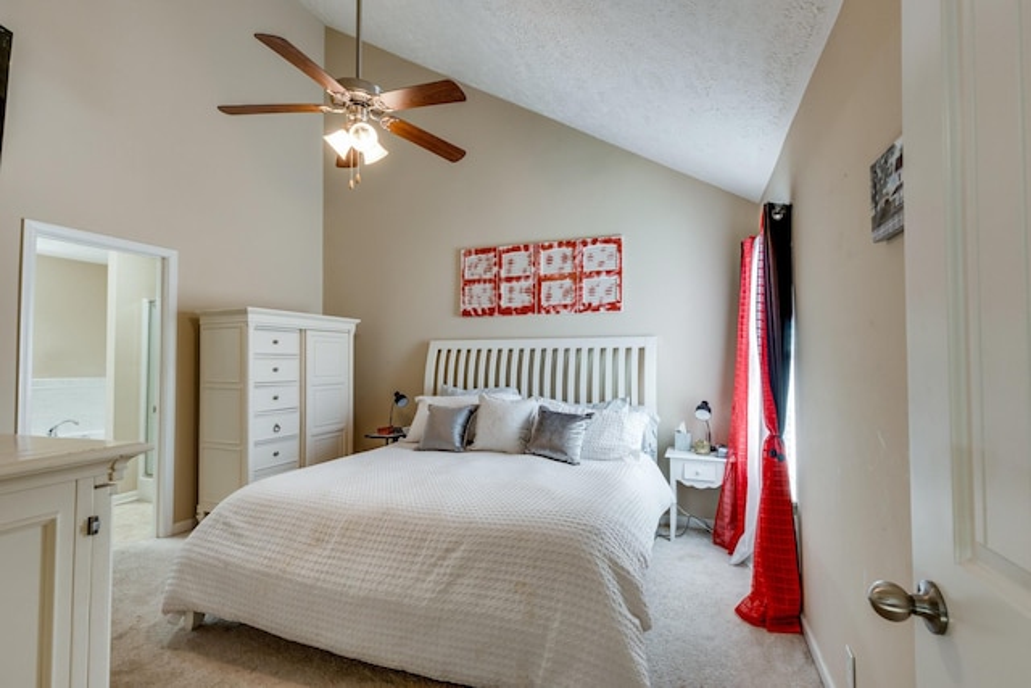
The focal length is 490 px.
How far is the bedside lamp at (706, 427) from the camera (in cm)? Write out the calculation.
Endpoints: (703, 400), (703, 454)
Actual span ≈ 38.1 cm
Span in the image = 454 − 400 = 54 px
Depth = focal length × actual span ÷ span in the image = 490 × 38.1 ÷ 54 = 345.7 cm
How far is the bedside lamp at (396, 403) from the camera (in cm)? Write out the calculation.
Endpoints: (402, 392), (383, 435)
Actual span ≈ 40.4 cm
Span in the image = √((402 − 383)² + (435 − 392)²) = 47 px
Depth = focal length × actual span ÷ span in the image = 490 × 40.4 ÷ 47 = 421.2 cm
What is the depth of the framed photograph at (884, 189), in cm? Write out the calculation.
Endpoints: (886, 149), (887, 240)
Actual span ≈ 22.4 cm
Span in the image = √((887 − 886)² + (240 − 149)²) = 91 px
Depth = focal length × actual span ÷ span in the image = 490 × 22.4 ÷ 91 = 120.6 cm
